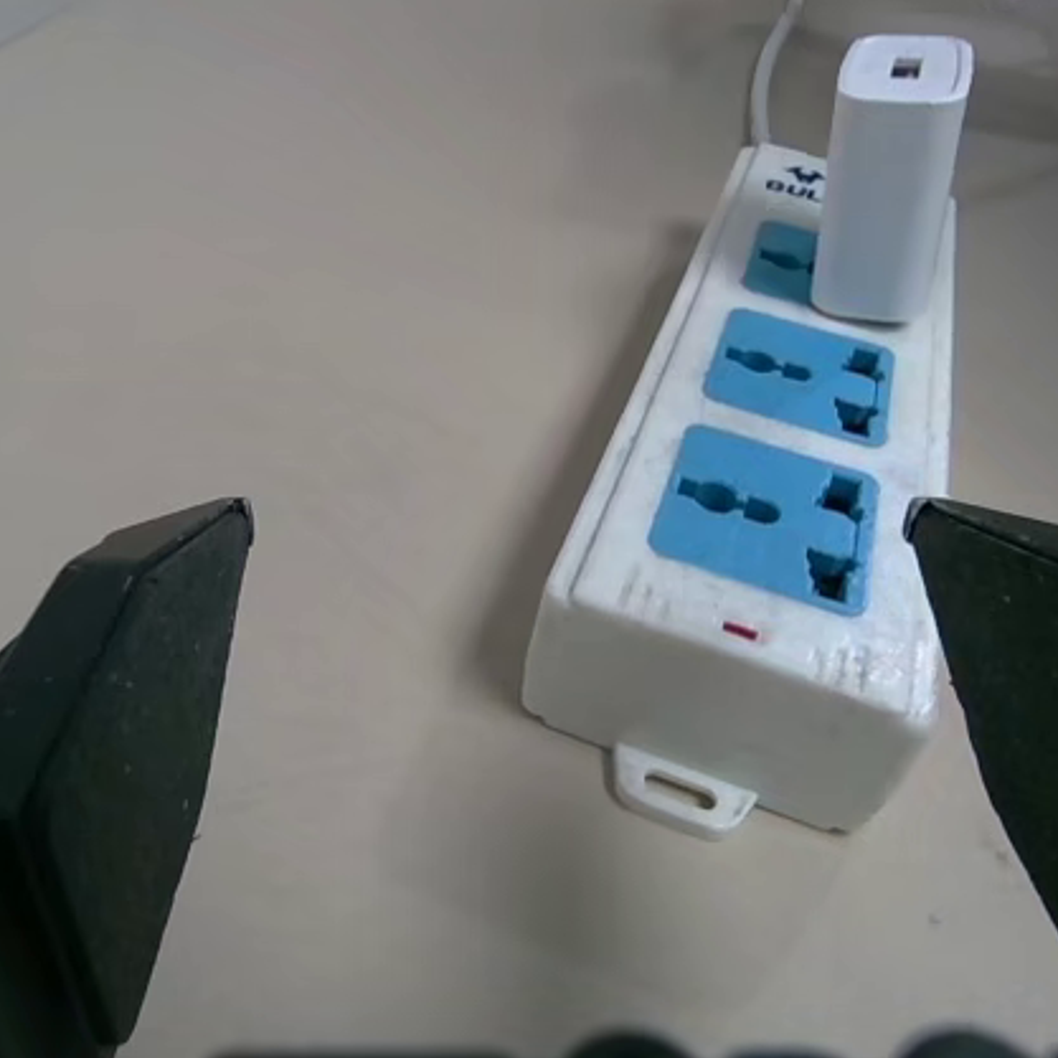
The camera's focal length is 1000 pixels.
**Question:** To slide the power strip away from the centre of the photo, which side of it should you push on, left or right?
**Answer:** left

**Question:** Someone directly in front of the camera, looking back at it, wants to face the white charger. Should they turn right or left?
**Answer:** left

**Question:** With zero at the image's left edge, would a horizontal ruler reading at the white charger exceed one at the power strip?
**Answer:** yes

**Question:** If this image were a map with north pointing down, which of the power strip or the white charger would lie further north?
**Answer:** the power strip

